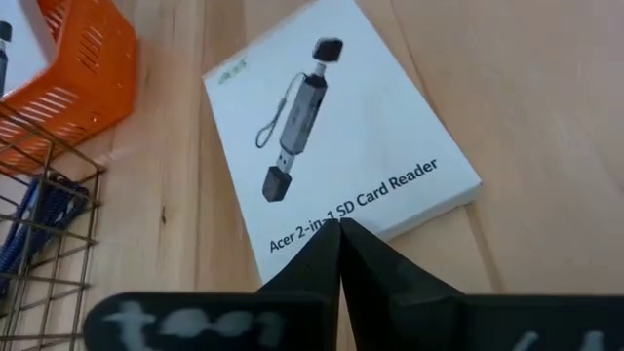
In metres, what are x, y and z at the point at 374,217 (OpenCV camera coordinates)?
(0.020, 0.013, 0.107)

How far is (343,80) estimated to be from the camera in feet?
0.428

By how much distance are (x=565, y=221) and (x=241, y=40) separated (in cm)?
18.0

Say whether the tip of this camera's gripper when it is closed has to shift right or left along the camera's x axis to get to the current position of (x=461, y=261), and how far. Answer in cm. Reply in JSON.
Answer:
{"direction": "right", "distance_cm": 3.7}

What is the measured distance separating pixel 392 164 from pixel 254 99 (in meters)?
0.072

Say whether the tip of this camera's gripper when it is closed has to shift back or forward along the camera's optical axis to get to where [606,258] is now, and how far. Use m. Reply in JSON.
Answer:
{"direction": "back", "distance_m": 0.022}

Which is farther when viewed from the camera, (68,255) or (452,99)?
(68,255)

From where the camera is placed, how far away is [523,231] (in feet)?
0.319

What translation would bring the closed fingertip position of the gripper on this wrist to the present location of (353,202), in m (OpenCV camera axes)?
(0.004, -0.011, 0.002)

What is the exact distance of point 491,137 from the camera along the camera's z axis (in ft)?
0.363

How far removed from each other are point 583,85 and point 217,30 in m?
0.192

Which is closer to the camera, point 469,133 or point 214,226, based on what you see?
point 469,133

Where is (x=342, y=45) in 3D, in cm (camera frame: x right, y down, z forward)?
(1.2, -5.8, 13.7)

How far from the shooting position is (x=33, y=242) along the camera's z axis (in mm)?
187

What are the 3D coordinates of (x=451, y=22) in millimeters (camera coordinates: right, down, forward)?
(59, -66, 133)

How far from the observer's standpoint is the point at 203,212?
0.154 meters

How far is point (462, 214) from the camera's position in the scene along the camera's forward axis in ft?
0.346

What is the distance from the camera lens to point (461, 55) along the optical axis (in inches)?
4.98

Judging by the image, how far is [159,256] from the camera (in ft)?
0.511

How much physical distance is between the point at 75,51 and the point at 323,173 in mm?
179

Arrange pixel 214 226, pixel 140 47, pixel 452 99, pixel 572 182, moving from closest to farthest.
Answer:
pixel 572 182 → pixel 452 99 → pixel 214 226 → pixel 140 47

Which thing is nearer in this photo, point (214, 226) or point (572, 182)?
point (572, 182)

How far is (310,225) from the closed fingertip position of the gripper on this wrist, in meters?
0.012

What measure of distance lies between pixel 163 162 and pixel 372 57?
0.128 meters

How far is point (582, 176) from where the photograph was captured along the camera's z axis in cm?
9.6

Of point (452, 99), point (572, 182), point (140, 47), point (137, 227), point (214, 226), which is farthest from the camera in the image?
point (140, 47)
